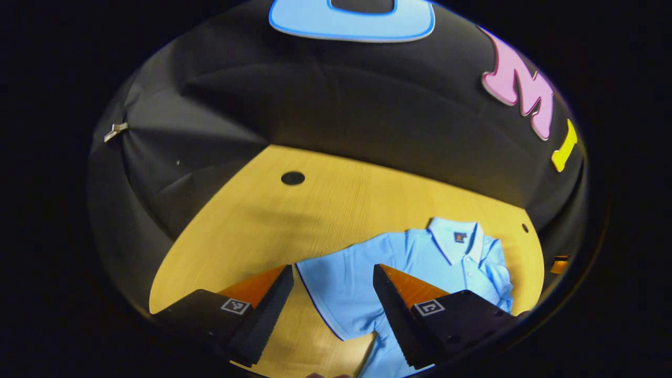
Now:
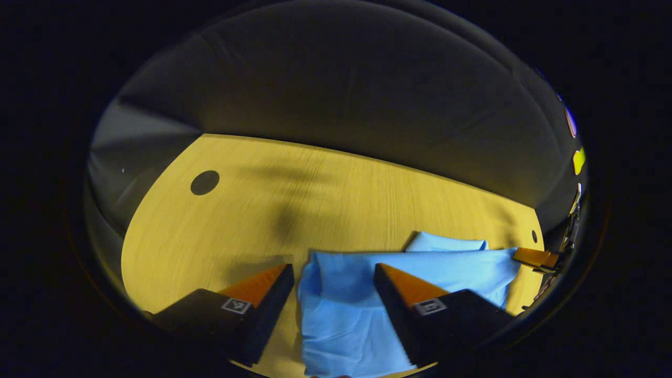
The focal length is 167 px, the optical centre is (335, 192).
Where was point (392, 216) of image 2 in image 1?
[424, 205]
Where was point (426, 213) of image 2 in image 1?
[444, 205]
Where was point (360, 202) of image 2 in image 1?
[403, 196]
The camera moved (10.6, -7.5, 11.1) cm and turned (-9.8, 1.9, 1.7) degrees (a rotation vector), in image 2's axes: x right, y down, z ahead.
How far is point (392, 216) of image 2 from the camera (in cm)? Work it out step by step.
Match in image 1: (424, 205)
Lens distortion: too large to triangulate
Depth by eye ≈ 24.9 cm
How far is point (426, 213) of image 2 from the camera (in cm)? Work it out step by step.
Match in image 1: (444, 205)
Lens distortion: too large to triangulate
Depth by eye ≈ 26.0 cm
